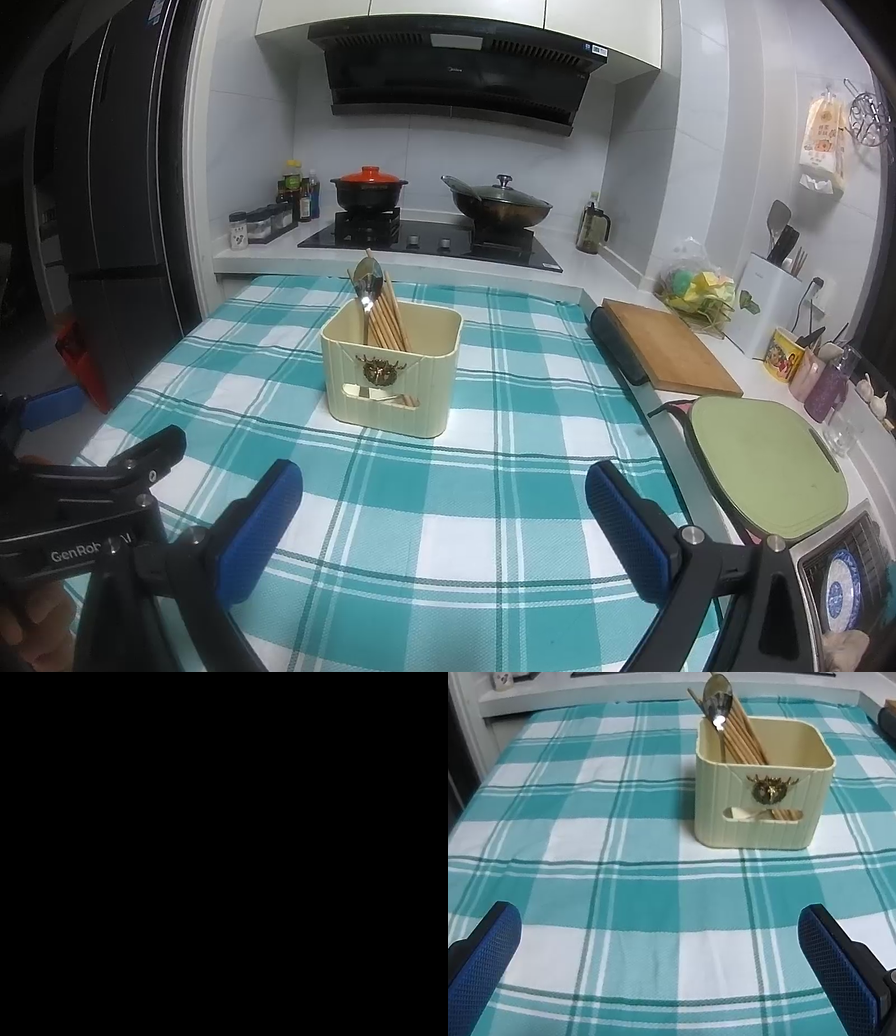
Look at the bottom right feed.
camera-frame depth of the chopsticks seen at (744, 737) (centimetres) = 40.4
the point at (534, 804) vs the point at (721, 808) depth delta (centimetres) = 11.2
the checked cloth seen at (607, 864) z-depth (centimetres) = 39.9
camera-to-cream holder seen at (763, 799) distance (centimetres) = 35.0
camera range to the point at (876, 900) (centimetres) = 34.5
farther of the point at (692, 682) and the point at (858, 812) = point at (692, 682)
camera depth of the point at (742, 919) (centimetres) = 34.4
